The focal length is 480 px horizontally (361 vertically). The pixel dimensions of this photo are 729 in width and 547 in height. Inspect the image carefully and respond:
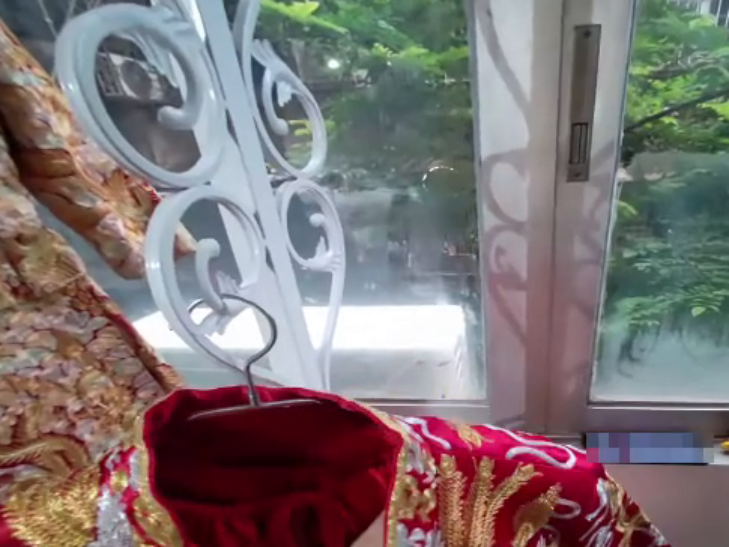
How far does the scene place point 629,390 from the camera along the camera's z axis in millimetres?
626

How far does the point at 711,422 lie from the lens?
618 millimetres

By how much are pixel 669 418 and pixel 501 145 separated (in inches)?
22.58

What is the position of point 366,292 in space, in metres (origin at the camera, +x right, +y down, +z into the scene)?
(0.004, 0.035, 0.675)

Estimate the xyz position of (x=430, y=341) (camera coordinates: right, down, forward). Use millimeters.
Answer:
(159, 217, 1147)

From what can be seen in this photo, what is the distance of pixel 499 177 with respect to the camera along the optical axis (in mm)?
558

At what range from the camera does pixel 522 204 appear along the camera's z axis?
1.838ft

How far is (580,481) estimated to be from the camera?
31.0 cm

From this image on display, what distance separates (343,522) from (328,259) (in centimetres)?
26.6

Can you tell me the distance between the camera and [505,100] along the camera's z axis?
0.523m

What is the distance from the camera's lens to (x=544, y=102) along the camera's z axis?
513mm

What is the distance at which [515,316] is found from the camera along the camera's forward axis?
0.619 m

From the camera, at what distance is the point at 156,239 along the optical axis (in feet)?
0.791

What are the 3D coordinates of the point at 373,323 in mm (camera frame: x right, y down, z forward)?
(24, 165, 1191)

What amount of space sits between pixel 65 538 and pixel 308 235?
0.962 feet
